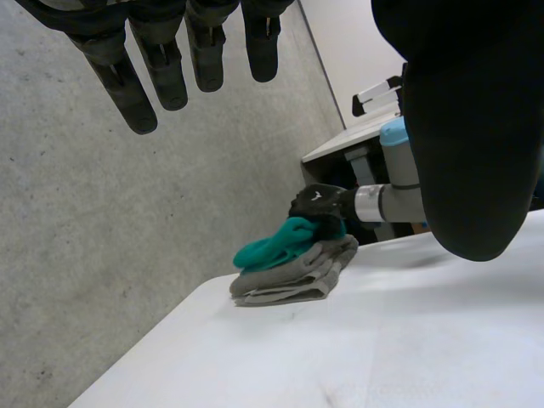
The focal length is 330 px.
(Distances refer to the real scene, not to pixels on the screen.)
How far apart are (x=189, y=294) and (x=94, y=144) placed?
0.444 metres

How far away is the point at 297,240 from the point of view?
1.961ft

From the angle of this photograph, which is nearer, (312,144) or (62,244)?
(62,244)

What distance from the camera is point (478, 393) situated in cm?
30.4

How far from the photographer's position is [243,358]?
507 millimetres

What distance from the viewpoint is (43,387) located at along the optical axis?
569 mm

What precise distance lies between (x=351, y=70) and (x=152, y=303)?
2231 mm

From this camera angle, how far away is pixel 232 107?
1330 millimetres

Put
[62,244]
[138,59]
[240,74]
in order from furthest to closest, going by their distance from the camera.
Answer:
[240,74]
[138,59]
[62,244]

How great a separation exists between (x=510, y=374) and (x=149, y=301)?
2.314ft

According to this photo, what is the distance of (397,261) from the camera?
0.597 metres

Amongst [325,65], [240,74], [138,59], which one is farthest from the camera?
[325,65]

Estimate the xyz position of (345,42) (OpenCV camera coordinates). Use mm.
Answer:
(525, -1187, 2400)

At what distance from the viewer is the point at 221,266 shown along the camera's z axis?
1035 mm

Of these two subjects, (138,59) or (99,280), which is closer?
(99,280)

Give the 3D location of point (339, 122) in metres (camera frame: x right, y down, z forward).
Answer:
(0.524, -0.662, 2.624)

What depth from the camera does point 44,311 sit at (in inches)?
23.56

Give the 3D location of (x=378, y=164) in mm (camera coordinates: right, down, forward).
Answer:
(560, -225, 1765)

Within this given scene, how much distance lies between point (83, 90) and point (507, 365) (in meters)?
0.919

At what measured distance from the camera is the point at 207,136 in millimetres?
1144

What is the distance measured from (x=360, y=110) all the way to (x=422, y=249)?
1.430 metres

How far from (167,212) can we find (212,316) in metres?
0.343

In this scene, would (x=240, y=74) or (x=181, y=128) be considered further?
(x=240, y=74)
